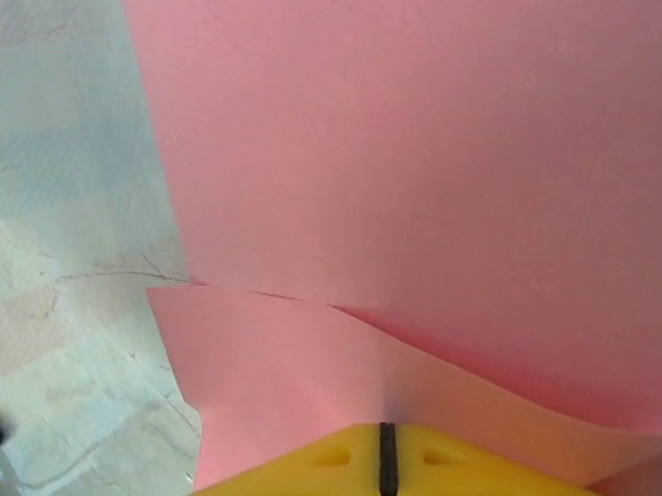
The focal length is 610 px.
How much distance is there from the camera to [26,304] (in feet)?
0.69

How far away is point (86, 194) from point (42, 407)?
14.4 cm

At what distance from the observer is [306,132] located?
8.2 cm

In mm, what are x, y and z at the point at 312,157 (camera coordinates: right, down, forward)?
(-2, -13, 83)

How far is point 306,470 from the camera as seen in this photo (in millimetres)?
75

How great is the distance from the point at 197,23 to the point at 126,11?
2.0cm

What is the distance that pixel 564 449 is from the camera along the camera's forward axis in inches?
2.79

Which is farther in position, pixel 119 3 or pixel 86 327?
pixel 86 327

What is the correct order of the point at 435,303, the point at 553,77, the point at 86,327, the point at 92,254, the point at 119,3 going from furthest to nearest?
1. the point at 86,327
2. the point at 92,254
3. the point at 119,3
4. the point at 435,303
5. the point at 553,77

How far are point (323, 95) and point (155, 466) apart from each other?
0.461 feet

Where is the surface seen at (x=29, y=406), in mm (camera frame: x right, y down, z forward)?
(-126, 66, 265)

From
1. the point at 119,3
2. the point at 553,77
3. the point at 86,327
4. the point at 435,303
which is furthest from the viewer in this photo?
the point at 86,327

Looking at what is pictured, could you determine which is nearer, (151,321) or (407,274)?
(407,274)

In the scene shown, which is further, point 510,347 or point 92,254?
point 92,254

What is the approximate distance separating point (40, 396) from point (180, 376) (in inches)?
5.49

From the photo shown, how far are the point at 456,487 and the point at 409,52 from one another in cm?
5.0

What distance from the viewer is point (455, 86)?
2.49 inches

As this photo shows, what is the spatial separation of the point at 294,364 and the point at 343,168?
4.0 centimetres

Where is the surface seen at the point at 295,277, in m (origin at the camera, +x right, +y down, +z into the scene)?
(-0.005, 0.005, 0.097)

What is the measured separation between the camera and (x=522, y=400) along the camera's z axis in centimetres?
7.3

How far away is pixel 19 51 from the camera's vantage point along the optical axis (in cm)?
14.0

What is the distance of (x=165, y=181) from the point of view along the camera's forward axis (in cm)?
11.5

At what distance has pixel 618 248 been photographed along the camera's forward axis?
0.06 m
